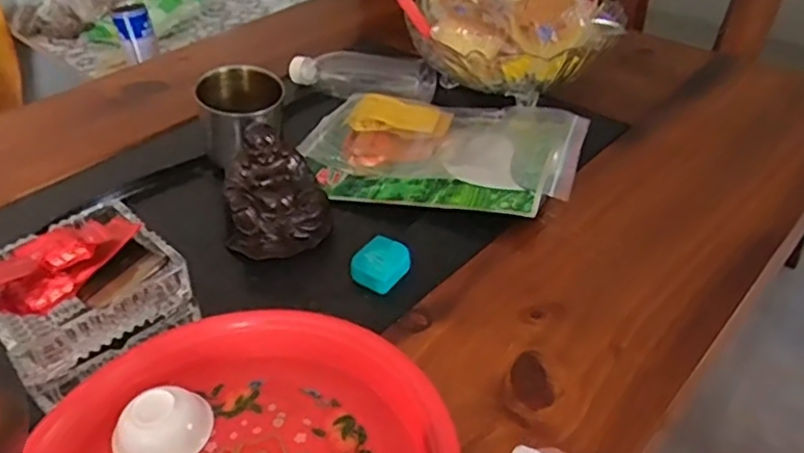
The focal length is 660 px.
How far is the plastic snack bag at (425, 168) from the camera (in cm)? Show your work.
Opposite edges: (299, 145), (576, 170)
Real size ≈ 27.8 cm
Apparent size = sqrt((576 - 299)^2 + (170 - 145)^2) = 278 px
Depth = focal length * real size / apparent size = 660 * 27.8 / 278 = 66.0 cm
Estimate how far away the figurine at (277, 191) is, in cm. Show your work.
Opposite edges: (263, 123), (263, 260)
Real size ≈ 12.1 cm
Apparent size = 260 - 123 = 137 px
Depth = focal length * real size / apparent size = 660 * 12.1 / 137 = 58.3 cm
